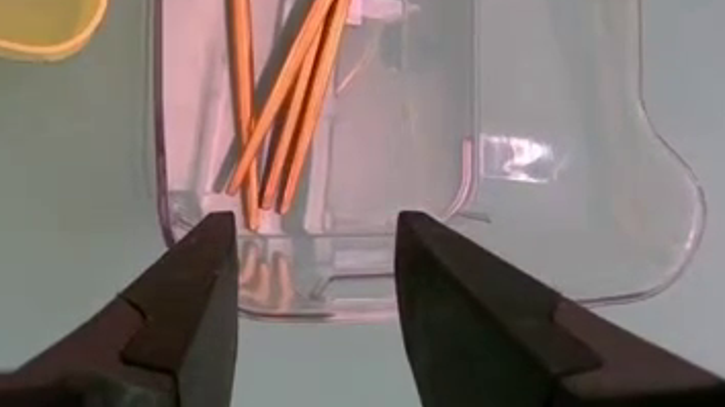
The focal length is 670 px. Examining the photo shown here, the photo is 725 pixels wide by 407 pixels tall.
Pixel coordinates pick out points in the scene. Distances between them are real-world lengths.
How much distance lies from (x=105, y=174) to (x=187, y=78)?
5.0 cm

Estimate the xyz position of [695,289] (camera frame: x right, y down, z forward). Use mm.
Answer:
(162, 41, 367)

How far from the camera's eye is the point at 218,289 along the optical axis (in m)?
0.080

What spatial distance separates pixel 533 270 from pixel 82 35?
0.229m

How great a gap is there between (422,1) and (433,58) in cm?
2.6

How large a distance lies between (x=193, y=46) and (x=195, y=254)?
0.615 feet

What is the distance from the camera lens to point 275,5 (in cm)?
27.0

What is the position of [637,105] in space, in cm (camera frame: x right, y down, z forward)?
(13.5, -5.0, 35.5)

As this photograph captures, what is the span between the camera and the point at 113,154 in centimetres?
24.1

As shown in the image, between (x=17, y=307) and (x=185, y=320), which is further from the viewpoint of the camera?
(x=17, y=307)

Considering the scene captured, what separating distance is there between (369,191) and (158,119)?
0.310 ft

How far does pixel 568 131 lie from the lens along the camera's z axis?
33.6 cm

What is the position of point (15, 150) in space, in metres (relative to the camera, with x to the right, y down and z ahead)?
(-0.126, -0.019, 0.225)

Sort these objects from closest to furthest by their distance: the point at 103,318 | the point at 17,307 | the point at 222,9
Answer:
the point at 103,318 < the point at 17,307 < the point at 222,9

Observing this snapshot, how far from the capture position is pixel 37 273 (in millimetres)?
228

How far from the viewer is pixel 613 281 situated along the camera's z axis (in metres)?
0.346

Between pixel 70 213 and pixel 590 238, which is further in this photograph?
pixel 590 238

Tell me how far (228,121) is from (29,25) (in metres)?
0.084

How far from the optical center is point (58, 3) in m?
0.227

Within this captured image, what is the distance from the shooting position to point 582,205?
1.111 feet

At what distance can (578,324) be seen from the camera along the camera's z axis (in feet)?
0.249

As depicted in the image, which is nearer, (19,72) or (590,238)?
(19,72)

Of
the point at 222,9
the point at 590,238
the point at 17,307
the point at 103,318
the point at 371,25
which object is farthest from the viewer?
the point at 590,238
